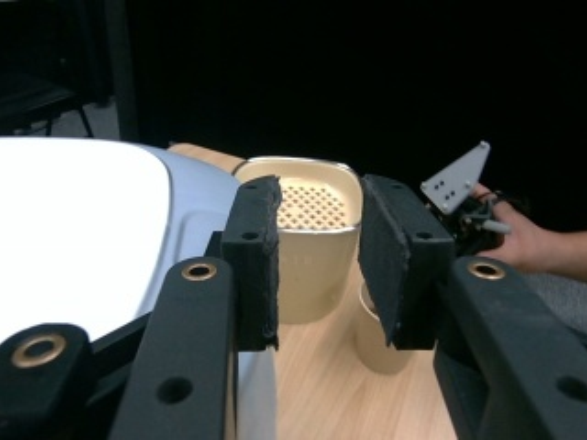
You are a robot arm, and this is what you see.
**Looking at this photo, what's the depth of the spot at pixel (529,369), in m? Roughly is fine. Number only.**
0.05

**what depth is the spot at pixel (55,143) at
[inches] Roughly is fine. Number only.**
8

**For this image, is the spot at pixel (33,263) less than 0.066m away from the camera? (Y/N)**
N

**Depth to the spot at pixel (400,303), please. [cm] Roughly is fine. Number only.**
9

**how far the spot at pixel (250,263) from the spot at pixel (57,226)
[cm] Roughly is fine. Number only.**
10

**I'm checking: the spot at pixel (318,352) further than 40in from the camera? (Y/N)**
N

